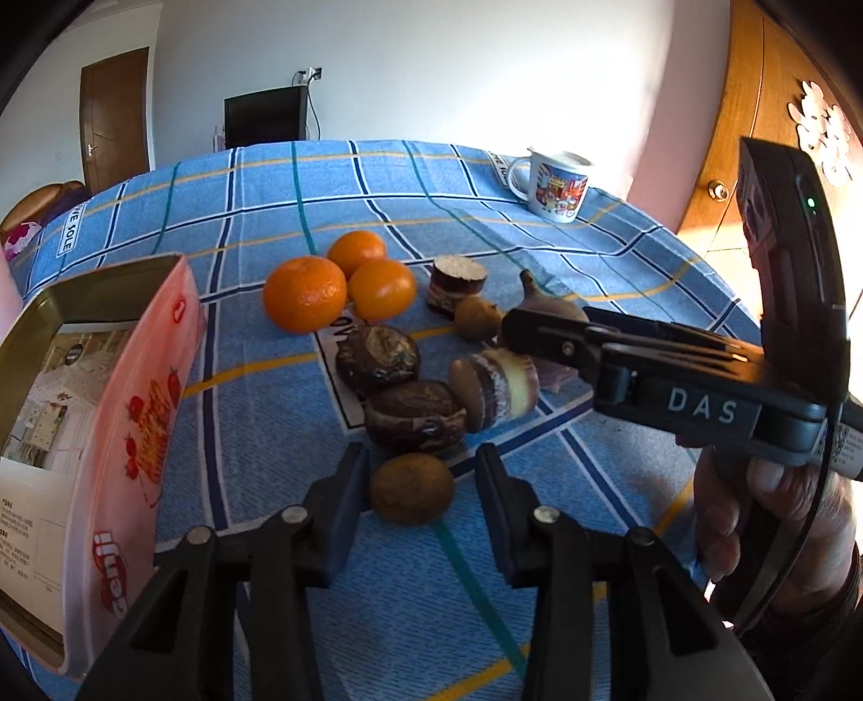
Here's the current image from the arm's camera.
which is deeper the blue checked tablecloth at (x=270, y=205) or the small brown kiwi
blue checked tablecloth

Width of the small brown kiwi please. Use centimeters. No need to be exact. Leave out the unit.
3

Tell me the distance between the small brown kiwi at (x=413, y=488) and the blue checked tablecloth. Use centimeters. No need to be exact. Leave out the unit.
33

